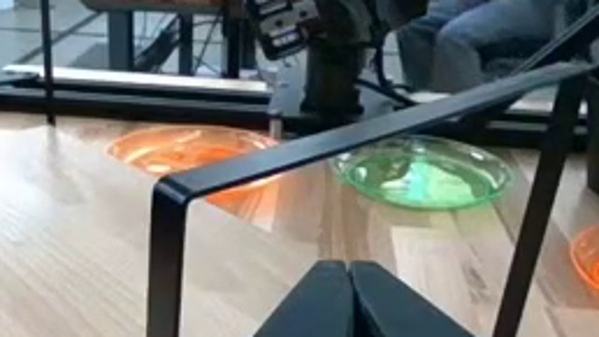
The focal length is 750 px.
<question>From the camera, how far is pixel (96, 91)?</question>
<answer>Estimated at 79.6 cm.</answer>
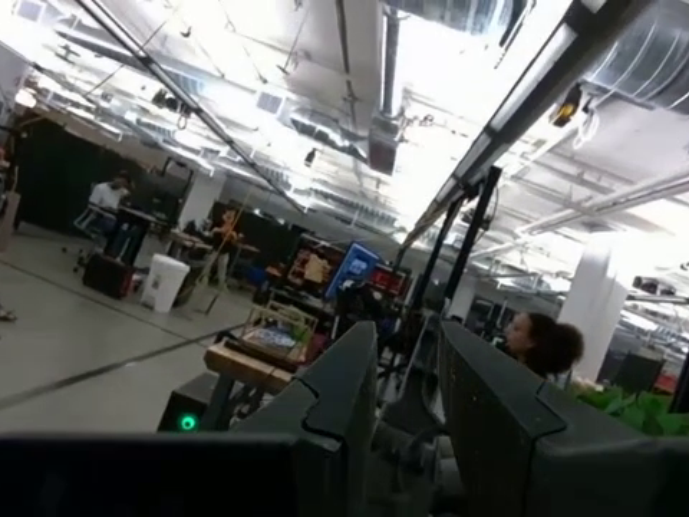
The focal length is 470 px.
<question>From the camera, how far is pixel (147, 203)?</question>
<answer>Estimated at 552.3 cm.</answer>
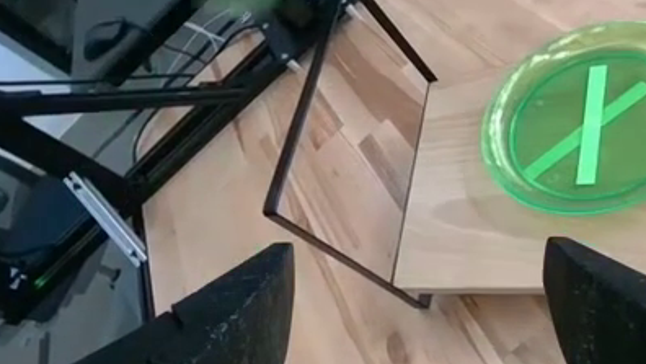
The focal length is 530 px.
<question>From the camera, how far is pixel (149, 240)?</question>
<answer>Estimated at 74.5 cm.</answer>
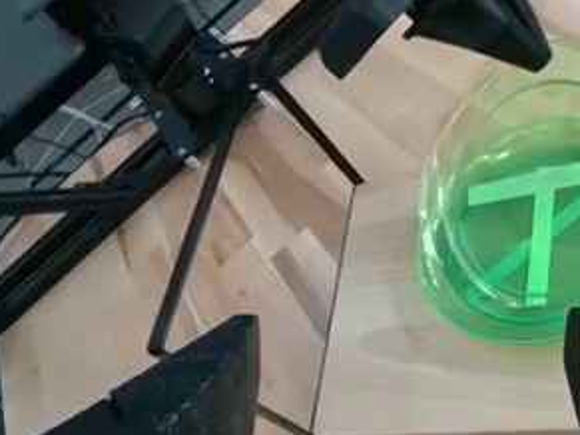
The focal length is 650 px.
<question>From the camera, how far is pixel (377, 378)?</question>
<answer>Estimated at 39.3 cm.</answer>
